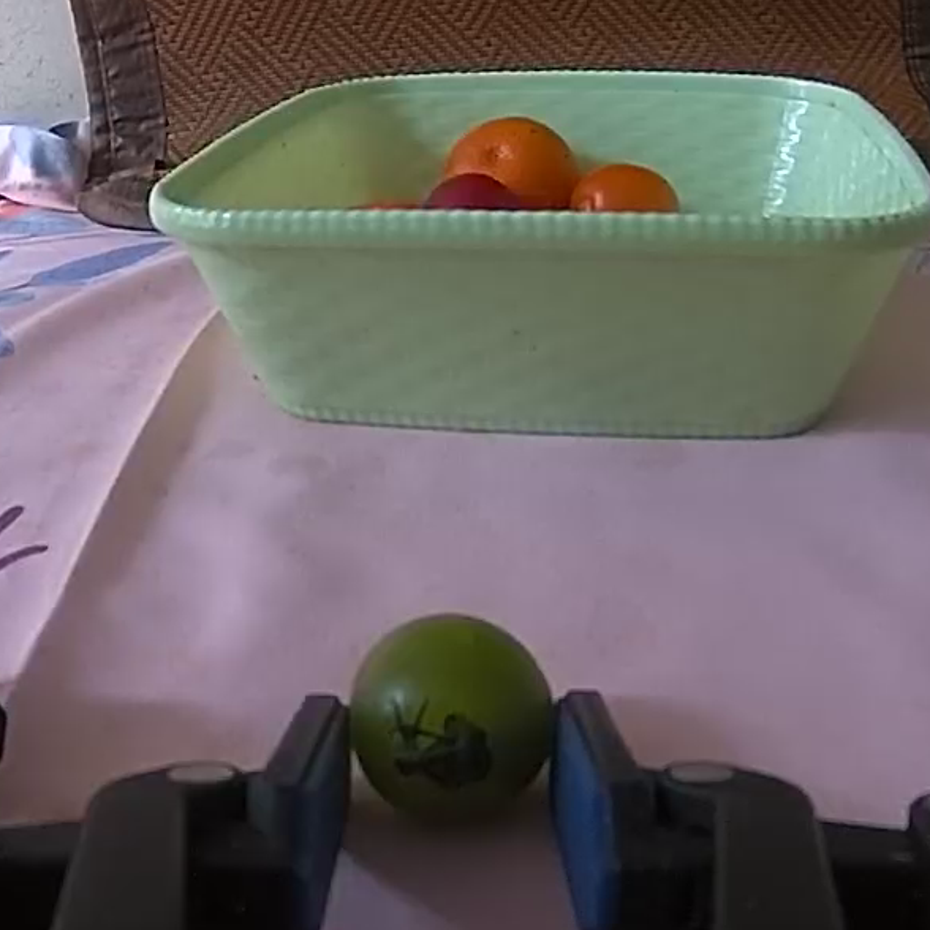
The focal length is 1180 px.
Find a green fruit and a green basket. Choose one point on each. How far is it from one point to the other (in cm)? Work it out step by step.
Green fruit: pixel (448, 704), depth ≈ 14.2 cm
Green basket: pixel (720, 318), depth ≈ 22.9 cm
Offset across the image ≈ 7.9 cm
Depth offset = 22.9 - 14.2 = 8.7 cm
Distance = √(offset across the image² + depth offset²) = √(7.9² + 8.7²) = 11.8 cm
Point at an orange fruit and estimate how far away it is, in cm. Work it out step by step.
Pixel: (527, 155)
Edge pixels: (461, 138), (577, 180)
Apparent size = √((577 - 461)² + (180 - 138)²) = 123 px
True size ≈ 3.8 cm
Depth = focal length × true size / apparent size = 1180 × 3.8 / 123 = 36.5 cm
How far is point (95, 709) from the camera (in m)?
0.184
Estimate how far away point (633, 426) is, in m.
0.251
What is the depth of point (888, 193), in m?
0.265
